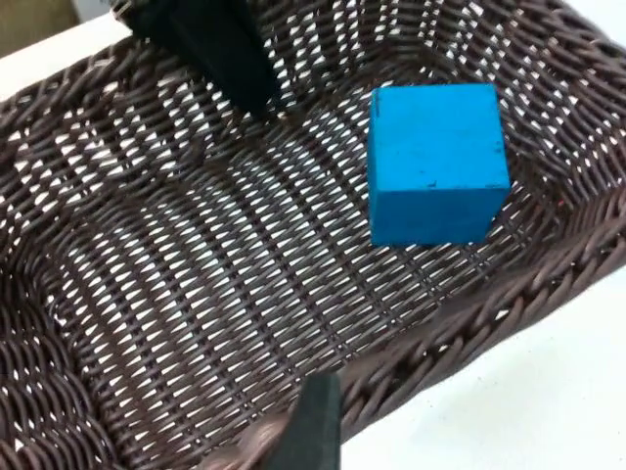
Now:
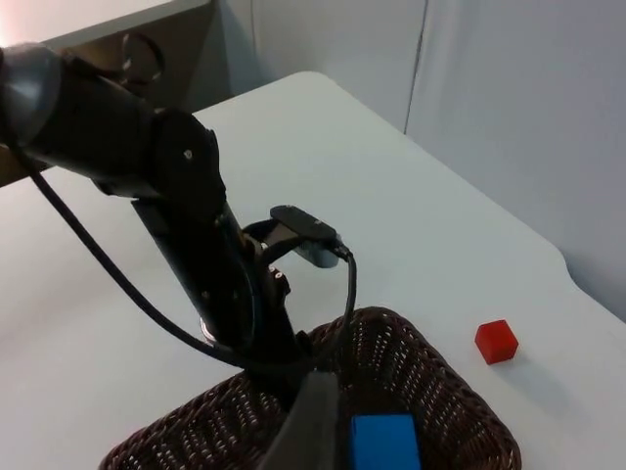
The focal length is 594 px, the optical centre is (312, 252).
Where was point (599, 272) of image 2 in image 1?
out of view
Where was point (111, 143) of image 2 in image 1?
moved
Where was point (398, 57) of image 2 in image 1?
out of view
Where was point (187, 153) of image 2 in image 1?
moved
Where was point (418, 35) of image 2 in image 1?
out of view
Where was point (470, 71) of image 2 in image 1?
out of view
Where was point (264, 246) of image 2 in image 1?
moved
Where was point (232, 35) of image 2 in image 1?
out of view
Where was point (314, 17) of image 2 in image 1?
out of view
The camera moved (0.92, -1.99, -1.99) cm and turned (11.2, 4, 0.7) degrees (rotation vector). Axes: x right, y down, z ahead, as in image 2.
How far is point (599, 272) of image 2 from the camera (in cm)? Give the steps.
In image 1: out of view, so can't triangulate
Estimated depth ≈ 66.5 cm
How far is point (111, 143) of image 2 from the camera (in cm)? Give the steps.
In image 1: it moved, so can't triangulate
Estimated depth ≈ 29.8 cm
